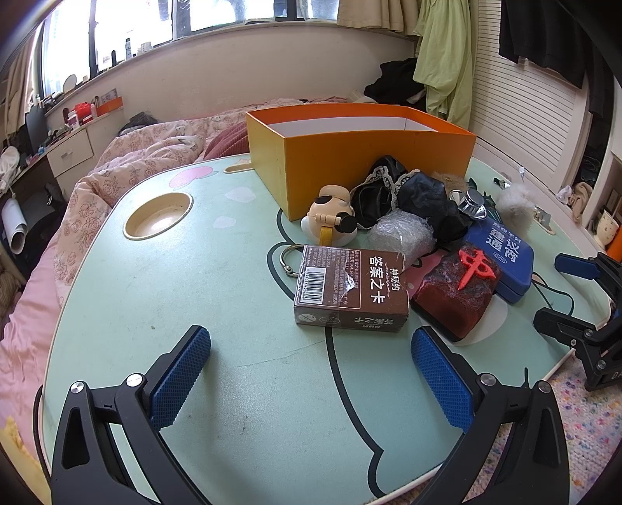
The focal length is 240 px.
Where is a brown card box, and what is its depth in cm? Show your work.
Position in the image: (344, 288)
Endpoints: (297, 284), (406, 292)
Apparent span = sqrt((406 - 297)^2 + (292 - 284)^2) = 109 px
Physical span ≈ 5.2 cm
Distance from the camera = focal length * physical span / apparent span = 240 * 5.2 / 109 = 11.4 cm
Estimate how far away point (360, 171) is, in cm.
17.2
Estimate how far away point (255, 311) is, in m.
0.124
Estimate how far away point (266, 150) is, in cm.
17.8
